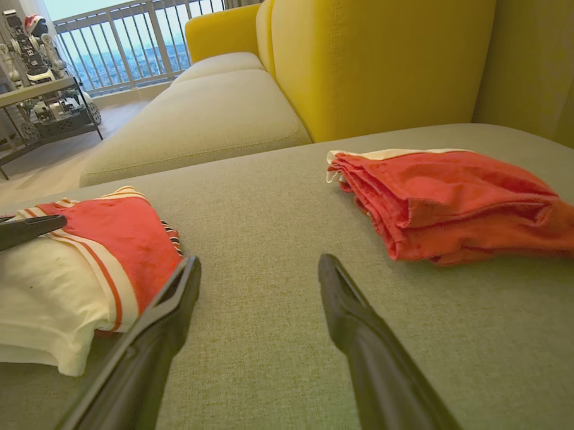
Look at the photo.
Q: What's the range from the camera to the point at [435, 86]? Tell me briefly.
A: The point at [435, 86] appears at a camera distance of 60.0 cm.
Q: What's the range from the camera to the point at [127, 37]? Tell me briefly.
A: The point at [127, 37] appears at a camera distance of 342.5 cm.
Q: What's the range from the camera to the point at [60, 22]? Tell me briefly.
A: The point at [60, 22] appears at a camera distance of 323.7 cm.
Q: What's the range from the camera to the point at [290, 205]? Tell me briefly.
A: The point at [290, 205] appears at a camera distance of 31.0 cm.
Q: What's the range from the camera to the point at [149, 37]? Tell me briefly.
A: The point at [149, 37] appears at a camera distance of 346.4 cm.
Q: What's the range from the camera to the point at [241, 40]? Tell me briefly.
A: The point at [241, 40] appears at a camera distance of 258.5 cm.
